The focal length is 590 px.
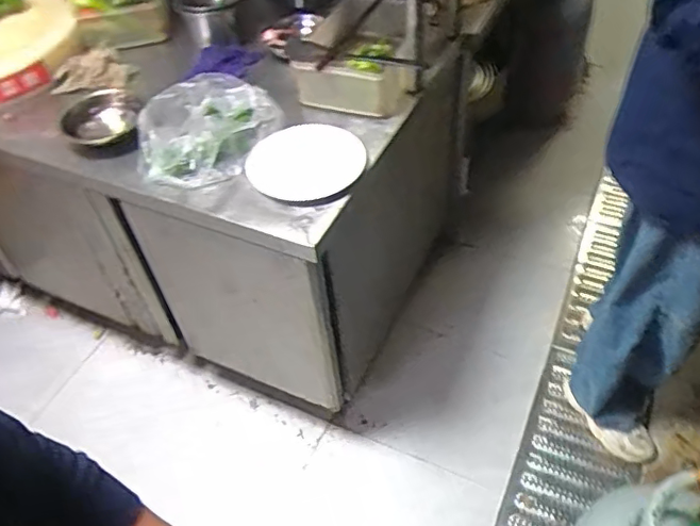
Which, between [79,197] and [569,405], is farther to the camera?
[569,405]

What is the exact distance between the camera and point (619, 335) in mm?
1276

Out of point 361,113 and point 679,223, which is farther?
point 361,113

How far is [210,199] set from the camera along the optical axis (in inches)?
43.30

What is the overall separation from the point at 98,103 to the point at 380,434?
1.089 m

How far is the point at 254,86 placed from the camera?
1262 mm

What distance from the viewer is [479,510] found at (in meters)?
1.483

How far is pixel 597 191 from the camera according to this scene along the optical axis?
89.86 inches

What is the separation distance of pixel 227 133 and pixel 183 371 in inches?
36.59

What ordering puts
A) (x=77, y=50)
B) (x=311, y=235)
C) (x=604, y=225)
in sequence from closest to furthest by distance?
(x=311, y=235) → (x=77, y=50) → (x=604, y=225)

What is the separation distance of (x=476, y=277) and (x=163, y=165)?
113.8cm

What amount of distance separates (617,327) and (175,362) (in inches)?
49.08

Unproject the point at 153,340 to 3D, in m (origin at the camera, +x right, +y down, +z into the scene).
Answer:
(-0.581, 0.228, 1.759)

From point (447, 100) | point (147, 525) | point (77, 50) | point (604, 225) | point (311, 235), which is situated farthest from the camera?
point (604, 225)

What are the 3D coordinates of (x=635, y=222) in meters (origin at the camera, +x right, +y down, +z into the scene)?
(0.537, -0.077, 1.118)

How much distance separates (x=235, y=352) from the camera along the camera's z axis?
61.38 inches

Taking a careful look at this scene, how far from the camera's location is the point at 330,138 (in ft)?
3.781

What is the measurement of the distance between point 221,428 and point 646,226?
1.213 meters

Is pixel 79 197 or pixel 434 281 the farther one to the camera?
pixel 434 281

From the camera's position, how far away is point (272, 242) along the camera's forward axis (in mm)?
1086

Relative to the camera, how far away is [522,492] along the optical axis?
1.495 meters

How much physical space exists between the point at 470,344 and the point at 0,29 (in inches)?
57.48

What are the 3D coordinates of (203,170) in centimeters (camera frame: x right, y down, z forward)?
(-27.3, -17.1, 110.7)
